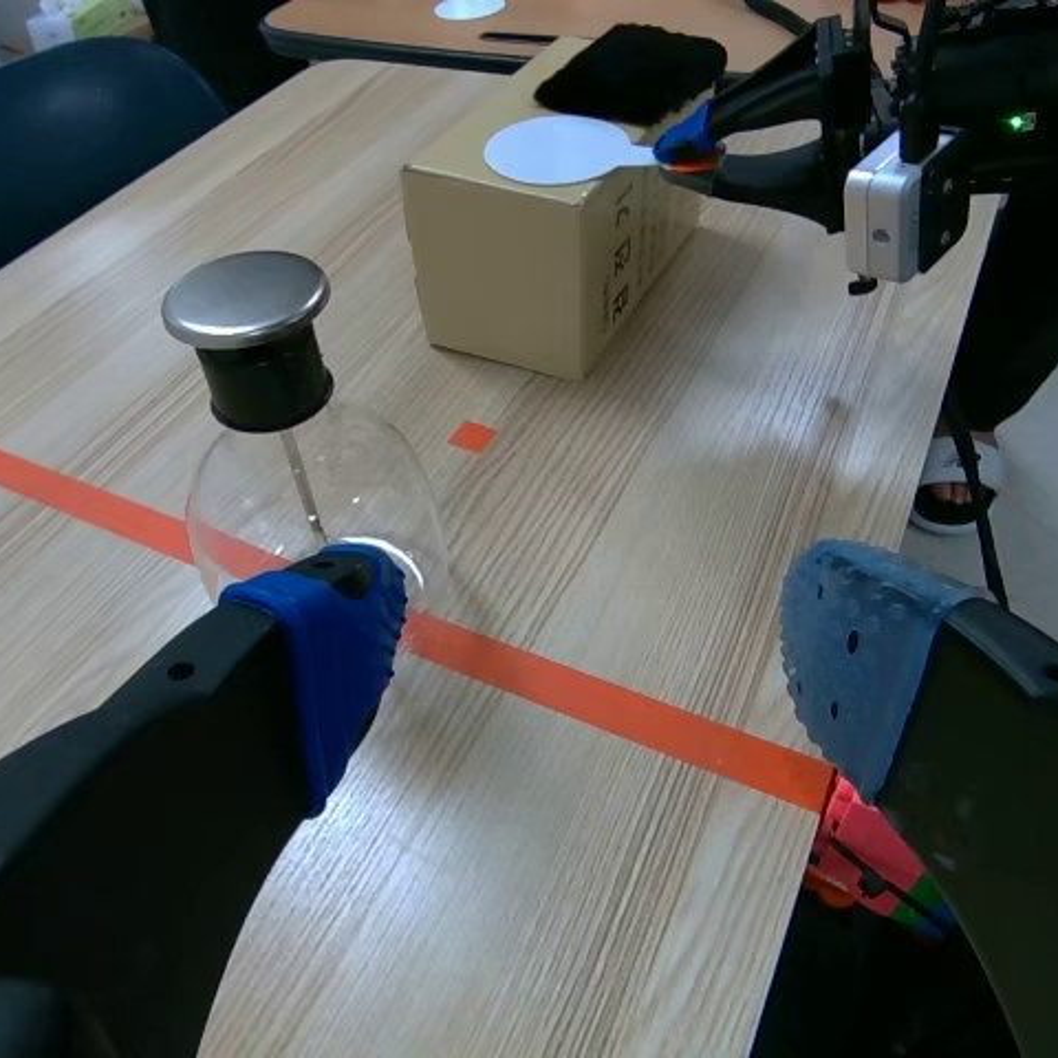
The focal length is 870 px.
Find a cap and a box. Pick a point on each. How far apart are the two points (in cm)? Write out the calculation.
Cap: at (245, 309), depth: about 24.8 cm
Box: at (530, 274), depth: about 42.2 cm
Gap across the image: about 10.5 cm
Depth gap = 42.2 - 24.8 = 17.4 cm
Distance = sqrt(gap across the image^2 + depth gap^2) = sqrt(10.5^2 + 17.4^2) = 20.3 cm
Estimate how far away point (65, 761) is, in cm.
7.7
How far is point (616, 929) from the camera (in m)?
0.28
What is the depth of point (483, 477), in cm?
41.5
